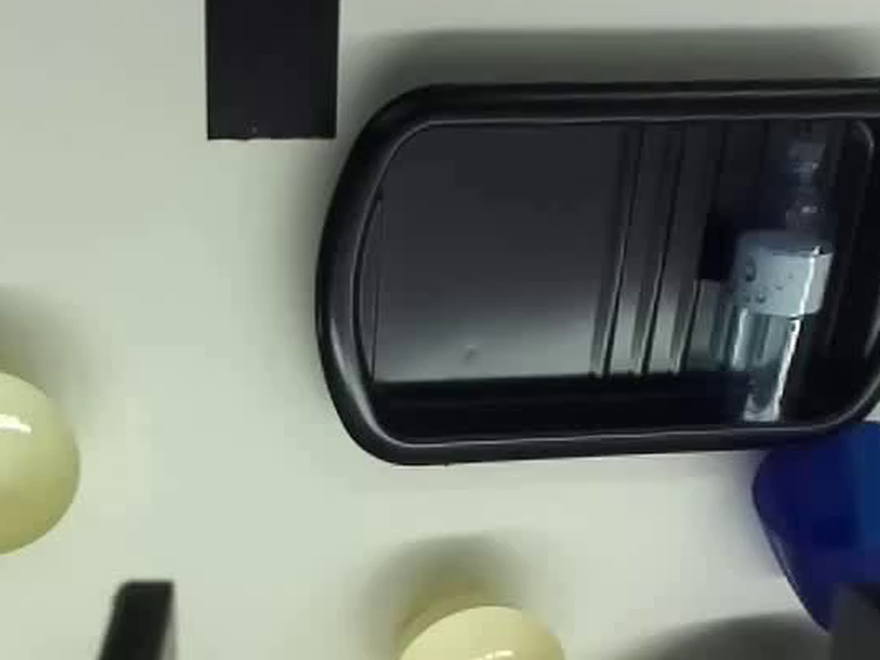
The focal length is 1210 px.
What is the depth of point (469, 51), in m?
0.46
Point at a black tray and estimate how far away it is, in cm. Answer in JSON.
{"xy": [540, 202], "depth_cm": 48.9}
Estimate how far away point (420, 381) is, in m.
0.52
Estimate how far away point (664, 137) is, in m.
0.48
